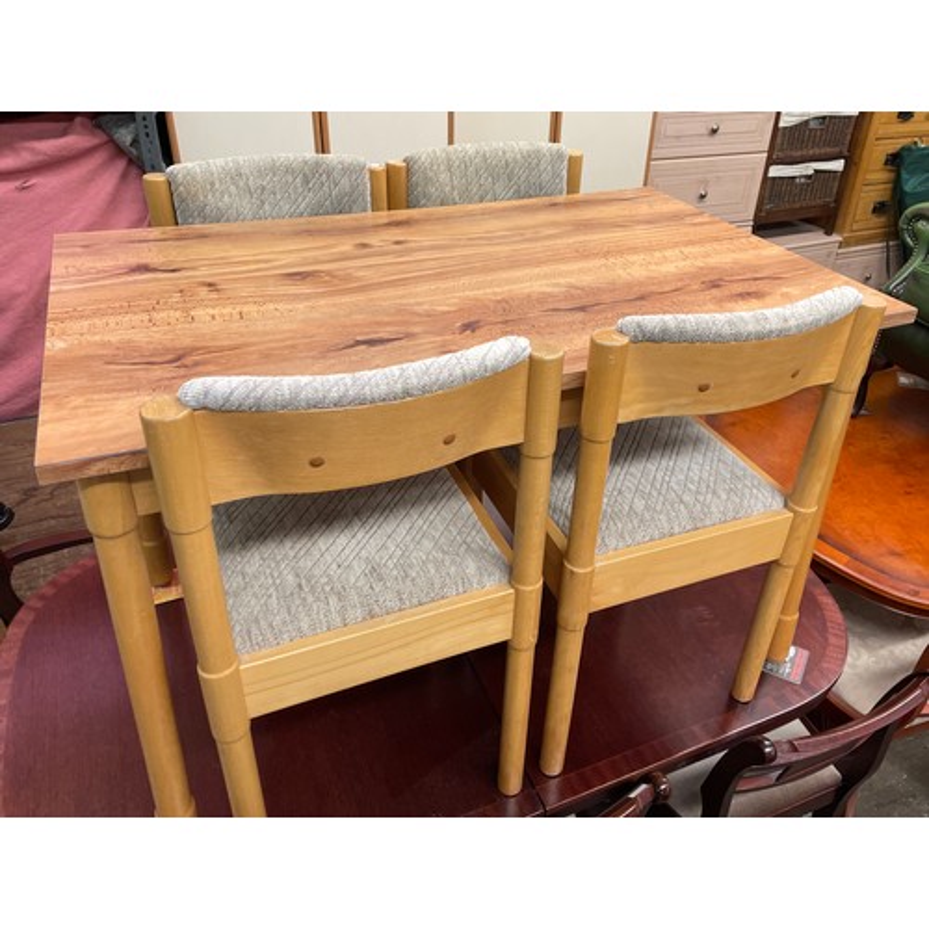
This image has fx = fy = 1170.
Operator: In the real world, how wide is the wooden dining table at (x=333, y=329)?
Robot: About 1.14 m, judging by the image.
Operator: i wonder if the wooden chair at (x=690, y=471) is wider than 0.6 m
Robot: Nope.
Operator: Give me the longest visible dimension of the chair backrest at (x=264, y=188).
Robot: 0.46 m, roughly.
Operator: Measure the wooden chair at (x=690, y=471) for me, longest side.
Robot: That's around 0.81 m.
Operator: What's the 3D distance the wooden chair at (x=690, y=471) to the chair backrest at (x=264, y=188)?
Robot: That's roughly 1.00 m.
